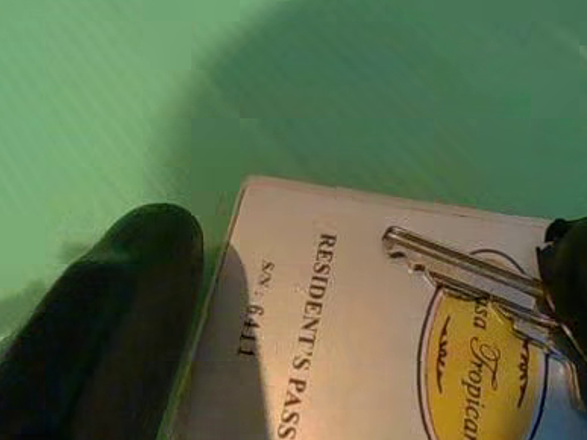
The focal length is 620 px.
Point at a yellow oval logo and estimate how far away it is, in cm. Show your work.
Position in the image: (480, 374)
Edge pixels: (419, 379), (541, 404)
Apparent size = sqrt((541 - 419)^2 + (404 - 379)^2) = 125 px
Actual size: about 1.8 cm
Distance = focal length * actual size / apparent size = 620 * 1.8 / 125 = 8.9 cm
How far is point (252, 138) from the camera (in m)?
0.12
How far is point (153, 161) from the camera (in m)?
0.12
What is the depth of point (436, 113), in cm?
12.1
